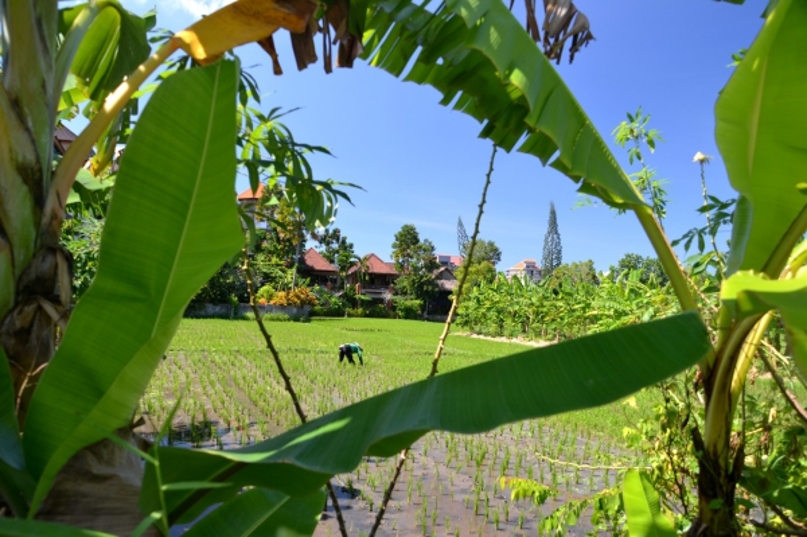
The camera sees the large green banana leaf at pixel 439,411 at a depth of 6 ft.
